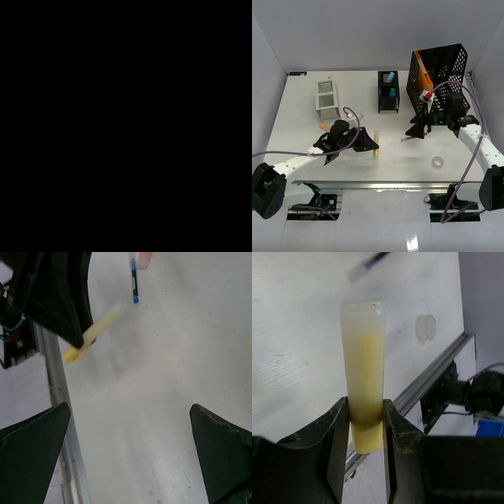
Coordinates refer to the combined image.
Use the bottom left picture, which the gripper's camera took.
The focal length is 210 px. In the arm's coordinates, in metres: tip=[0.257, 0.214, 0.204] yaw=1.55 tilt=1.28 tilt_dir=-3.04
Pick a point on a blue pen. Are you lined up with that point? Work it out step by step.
Blue pen: at (134, 284)
Where the gripper would land, going straight down: (181, 438)
Gap right in the picture ≈ -0.072 m
Gap up in the picture ≈ 0.304 m
Picture right, in the arm's axes = (cos(yaw), sin(yaw)) = (cos(1.55), sin(1.55)) = (0.021, 1.000)
Picture up, in the arm's axes = (-sin(yaw), cos(yaw)) = (-1.000, 0.021)
Move = gap right × picture right + gap up × picture up = -0.072 × (0.021, 1.000) + 0.304 × (-1.000, 0.021) = (-0.306, -0.066) m
Target = tip + move = (0.257, 0.214) + (-0.306, -0.066) = (-0.049, 0.148) m
Distance to move = √((-0.306)² + (-0.066)²) = 0.313 m
Lined up (within 0.02 m)? 0.313 ≥ 0.02, so no
